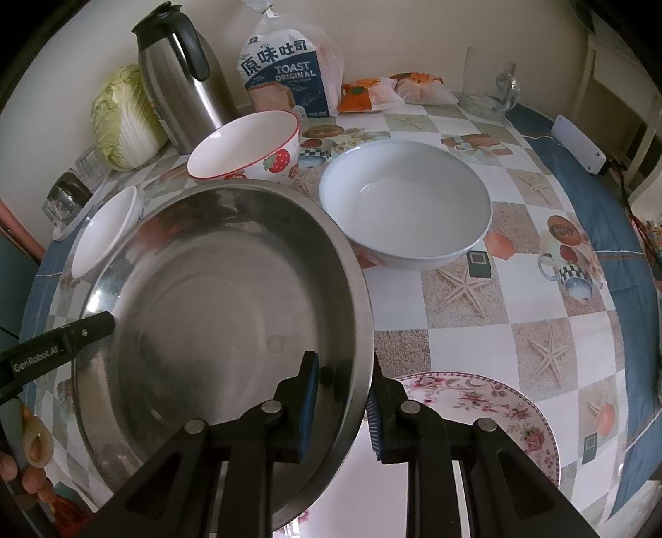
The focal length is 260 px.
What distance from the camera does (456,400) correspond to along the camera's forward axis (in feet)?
0.418

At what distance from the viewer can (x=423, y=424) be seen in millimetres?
68

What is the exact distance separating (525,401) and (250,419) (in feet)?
0.466

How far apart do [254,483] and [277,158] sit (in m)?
0.203

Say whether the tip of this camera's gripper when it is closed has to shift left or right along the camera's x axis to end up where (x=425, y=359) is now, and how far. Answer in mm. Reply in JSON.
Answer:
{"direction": "right", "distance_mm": 57}

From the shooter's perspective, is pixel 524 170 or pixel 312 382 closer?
pixel 312 382

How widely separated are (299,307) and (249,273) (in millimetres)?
45

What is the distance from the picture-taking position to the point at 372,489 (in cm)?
11.7

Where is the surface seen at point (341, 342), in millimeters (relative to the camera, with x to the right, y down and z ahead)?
(3, 24, 121)

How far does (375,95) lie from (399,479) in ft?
1.343

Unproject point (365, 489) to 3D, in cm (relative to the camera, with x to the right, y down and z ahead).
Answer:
(1.8, 11.8, 11.7)

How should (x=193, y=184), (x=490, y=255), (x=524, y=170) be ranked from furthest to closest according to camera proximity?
(x=193, y=184)
(x=524, y=170)
(x=490, y=255)

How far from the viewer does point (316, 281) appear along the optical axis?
0.478 ft

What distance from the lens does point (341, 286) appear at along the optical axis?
12.2 centimetres

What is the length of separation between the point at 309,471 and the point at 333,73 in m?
0.400

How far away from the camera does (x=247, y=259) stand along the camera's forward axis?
0.553 ft

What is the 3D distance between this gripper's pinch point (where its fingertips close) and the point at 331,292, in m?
0.037

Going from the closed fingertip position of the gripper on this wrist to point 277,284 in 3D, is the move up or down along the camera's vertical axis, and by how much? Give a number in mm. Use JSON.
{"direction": "up", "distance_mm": 41}

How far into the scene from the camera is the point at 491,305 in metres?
0.162

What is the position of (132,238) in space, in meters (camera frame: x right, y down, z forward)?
(-0.173, -0.045, 0.161)

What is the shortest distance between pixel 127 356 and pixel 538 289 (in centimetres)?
33.9

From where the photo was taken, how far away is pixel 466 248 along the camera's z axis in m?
0.122

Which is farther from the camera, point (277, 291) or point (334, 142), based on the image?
point (334, 142)

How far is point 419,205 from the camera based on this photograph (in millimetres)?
173

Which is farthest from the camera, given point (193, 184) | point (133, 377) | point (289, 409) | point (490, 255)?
point (193, 184)

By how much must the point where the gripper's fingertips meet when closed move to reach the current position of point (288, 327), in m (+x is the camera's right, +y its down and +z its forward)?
(-0.029, -0.016, 0.017)

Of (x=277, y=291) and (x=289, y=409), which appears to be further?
(x=277, y=291)
